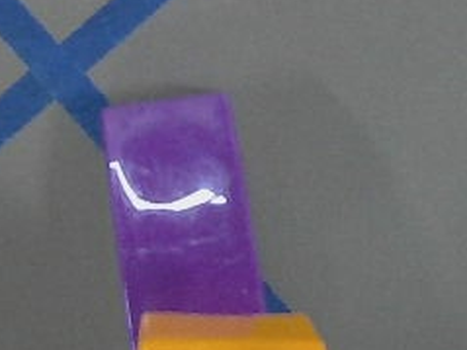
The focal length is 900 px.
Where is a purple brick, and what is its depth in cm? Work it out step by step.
Location: (170, 151)
Opposite edges: (117, 224), (246, 203)
Apparent size = √((246 - 117)² + (224 - 203)²) = 131 px
Physical size ≈ 2.9 cm
Distance = focal length · physical size / apparent size = 900 · 2.9 / 131 = 19.9 cm
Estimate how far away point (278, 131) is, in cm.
23.4
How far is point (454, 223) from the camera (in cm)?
23.6
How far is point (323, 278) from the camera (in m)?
0.235
